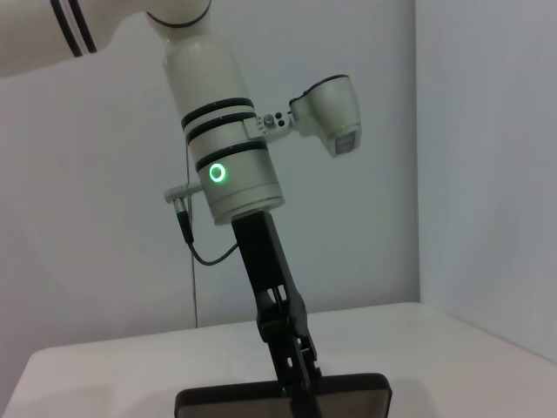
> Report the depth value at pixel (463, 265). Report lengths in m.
0.78 meters from the camera.
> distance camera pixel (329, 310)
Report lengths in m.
That's 0.87 meters.
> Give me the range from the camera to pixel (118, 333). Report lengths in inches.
Roughly 31 inches.
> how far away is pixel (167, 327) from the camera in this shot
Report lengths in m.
0.80 meters.
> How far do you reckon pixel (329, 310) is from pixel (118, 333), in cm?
Around 33 centimeters, point to point.
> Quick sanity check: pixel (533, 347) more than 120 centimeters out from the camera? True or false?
False.
